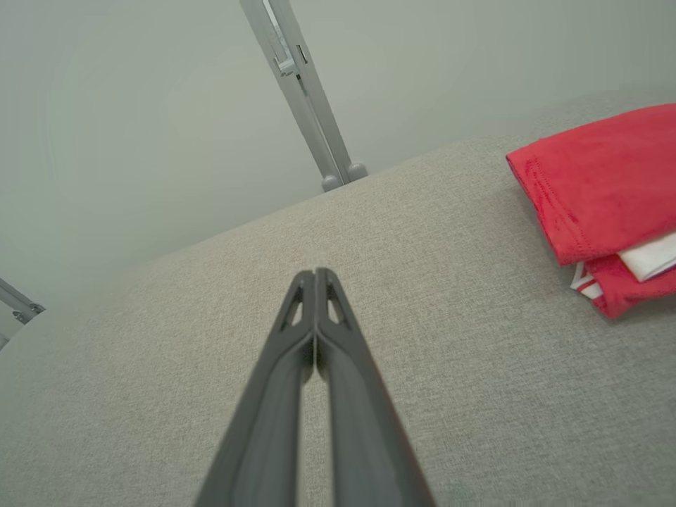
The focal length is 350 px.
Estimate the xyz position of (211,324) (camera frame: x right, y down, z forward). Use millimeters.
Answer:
(-129, 74, 342)

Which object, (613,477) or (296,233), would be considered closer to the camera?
(613,477)

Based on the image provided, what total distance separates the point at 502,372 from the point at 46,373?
50.6 centimetres

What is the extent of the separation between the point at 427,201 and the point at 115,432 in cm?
37.2

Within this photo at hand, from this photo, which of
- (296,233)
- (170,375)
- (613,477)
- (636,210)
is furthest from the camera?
(296,233)

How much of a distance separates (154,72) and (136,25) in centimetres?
7.0

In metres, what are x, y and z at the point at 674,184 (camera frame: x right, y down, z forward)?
(0.199, -0.041, 0.215)

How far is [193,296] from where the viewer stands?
0.390m

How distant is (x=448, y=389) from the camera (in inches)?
8.97

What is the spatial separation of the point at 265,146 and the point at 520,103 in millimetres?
467

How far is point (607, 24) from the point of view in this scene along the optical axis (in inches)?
22.35

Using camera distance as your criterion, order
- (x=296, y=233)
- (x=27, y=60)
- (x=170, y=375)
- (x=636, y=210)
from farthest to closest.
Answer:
(x=27, y=60) → (x=296, y=233) → (x=170, y=375) → (x=636, y=210)

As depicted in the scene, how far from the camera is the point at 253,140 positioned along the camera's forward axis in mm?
639

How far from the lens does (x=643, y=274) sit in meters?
0.206

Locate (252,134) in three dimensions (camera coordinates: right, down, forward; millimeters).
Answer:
(-159, -222, 632)

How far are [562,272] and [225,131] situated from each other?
1.866 feet

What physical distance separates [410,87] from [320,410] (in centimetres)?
56.0

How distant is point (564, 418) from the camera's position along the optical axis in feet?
0.652

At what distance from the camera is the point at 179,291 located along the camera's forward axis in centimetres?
41.0

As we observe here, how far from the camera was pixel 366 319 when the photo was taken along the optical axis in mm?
284

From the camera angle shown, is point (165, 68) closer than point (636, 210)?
No

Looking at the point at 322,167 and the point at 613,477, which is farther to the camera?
the point at 322,167

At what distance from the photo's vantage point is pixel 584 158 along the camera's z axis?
26.8 cm
